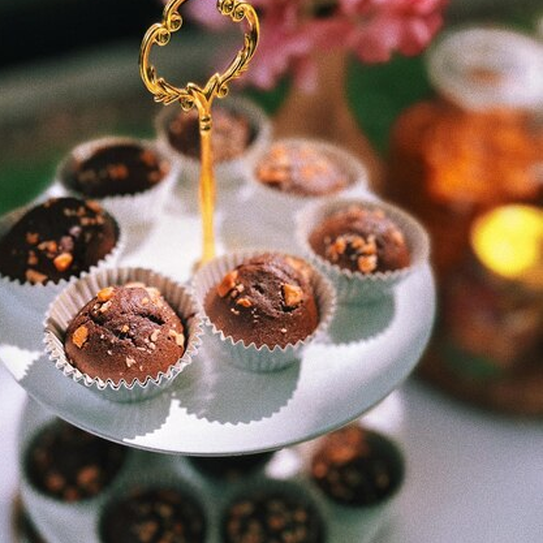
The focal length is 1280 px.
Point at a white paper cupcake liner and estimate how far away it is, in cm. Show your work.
Pixel: (86, 294)
Opposite edges: (44, 330), (201, 328)
Apparent span = √((201 − 44)² + (330 − 328)²) = 157 px
Actual span ≈ 7.2 cm
Distance from the camera = focal length × actual span ÷ apparent span = 1280 × 7.2 ÷ 157 = 58.7 cm
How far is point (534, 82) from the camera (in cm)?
82.7
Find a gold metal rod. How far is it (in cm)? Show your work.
Pixel: (207, 195)
Opposite edges: (206, 129), (208, 261)
Apparent span = √((208 − 206)² + (261 − 129)²) = 132 px
Actual span ≈ 6.2 cm
Distance from the camera = focal length × actual span ÷ apparent span = 1280 × 6.2 ÷ 132 = 60.1 cm
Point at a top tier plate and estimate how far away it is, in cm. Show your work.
Pixel: (216, 383)
Opposite edges: (1, 356), (423, 348)
Apparent span = √((423 − 1)² + (356 − 348)²) = 422 px
Actual span ≈ 19.3 cm
Distance from the camera = focal length × actual span ÷ apparent span = 1280 × 19.3 ÷ 422 = 58.5 cm
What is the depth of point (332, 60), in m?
0.82
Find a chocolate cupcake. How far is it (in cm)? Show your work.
Pixel: (123, 332)
Opposite edges: (44, 336), (201, 327)
Apparent span = √((201 − 44)² + (336 − 327)²) = 157 px
Actual span ≈ 7.0 cm
Distance from the camera = focal length × actual span ÷ apparent span = 1280 × 7.0 ÷ 157 = 57.1 cm
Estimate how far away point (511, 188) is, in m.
0.87
